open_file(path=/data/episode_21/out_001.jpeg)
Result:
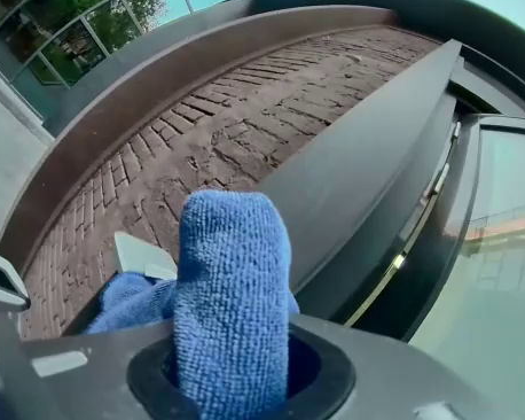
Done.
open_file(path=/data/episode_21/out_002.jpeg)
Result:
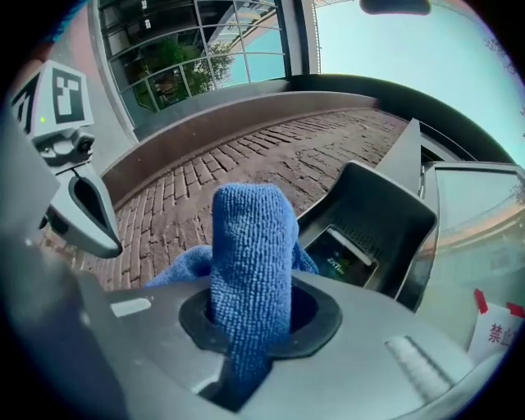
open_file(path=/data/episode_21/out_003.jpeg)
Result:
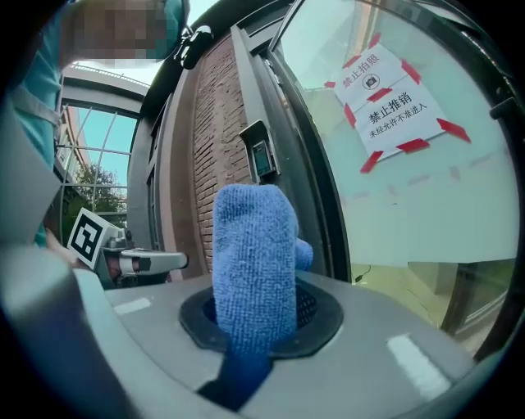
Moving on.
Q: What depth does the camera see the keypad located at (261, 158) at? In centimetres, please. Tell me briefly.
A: 52.4 cm.
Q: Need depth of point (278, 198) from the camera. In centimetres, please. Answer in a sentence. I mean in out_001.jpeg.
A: I'd estimate 20.7 cm.
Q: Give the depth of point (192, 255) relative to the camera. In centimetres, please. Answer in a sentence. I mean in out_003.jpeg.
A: I'd estimate 100.9 cm.
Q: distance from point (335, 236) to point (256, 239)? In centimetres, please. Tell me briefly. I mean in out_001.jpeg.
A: Approximately 13.2 cm.
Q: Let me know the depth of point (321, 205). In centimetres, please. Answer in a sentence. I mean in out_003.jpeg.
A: It's 57.6 cm away.
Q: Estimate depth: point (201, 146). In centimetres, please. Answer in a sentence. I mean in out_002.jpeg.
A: Point (201, 146) sits about 73.4 cm away.
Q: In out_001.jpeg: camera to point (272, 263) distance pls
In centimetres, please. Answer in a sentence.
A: The depth is 6.2 cm.
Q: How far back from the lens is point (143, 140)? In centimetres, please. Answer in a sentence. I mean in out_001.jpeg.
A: It's roughly 61.7 cm from the lens.
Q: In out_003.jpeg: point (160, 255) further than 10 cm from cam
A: yes
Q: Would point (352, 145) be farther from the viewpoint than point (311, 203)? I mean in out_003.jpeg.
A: no
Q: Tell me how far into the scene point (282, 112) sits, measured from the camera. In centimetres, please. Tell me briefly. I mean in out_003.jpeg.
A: About 62.7 cm.
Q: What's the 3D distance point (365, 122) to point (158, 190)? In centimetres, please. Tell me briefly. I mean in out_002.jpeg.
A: 174.9 cm or so.
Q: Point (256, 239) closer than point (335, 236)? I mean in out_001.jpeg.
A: yes
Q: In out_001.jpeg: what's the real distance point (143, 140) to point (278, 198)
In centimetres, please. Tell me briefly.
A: Roughly 71.9 cm.
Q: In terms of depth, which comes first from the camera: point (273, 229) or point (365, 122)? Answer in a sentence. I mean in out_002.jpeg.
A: Pretty sure it's point (273, 229).
